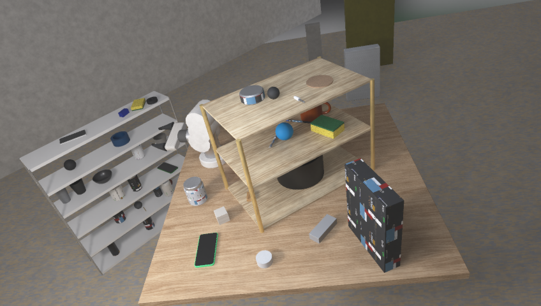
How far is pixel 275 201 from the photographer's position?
55.71 inches

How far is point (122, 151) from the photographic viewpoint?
2.313 m

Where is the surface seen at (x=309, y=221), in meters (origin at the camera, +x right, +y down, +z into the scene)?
(0.138, 0.242, 1.313)

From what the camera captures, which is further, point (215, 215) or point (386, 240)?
point (215, 215)

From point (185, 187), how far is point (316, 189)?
0.501 m

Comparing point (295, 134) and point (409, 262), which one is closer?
point (409, 262)

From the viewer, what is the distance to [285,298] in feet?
6.984

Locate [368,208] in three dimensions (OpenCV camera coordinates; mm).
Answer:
(276, 156, 1049)

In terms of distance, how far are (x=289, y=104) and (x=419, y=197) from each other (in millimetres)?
574

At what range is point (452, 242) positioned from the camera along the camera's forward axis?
114.6 centimetres

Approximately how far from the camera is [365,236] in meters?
1.147

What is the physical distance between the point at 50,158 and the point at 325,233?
1.613 metres

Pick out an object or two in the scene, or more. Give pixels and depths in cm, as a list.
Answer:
- phone (206, 250): 127.4 cm
- sponge (327, 126): 135.0 cm
- cap (264, 259): 118.4 cm
- coaster (319, 81): 129.5 cm

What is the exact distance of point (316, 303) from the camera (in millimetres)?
2075

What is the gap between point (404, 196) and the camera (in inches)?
52.60

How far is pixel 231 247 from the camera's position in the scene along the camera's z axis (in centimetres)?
127.5

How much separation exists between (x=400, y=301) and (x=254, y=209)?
48.55 inches
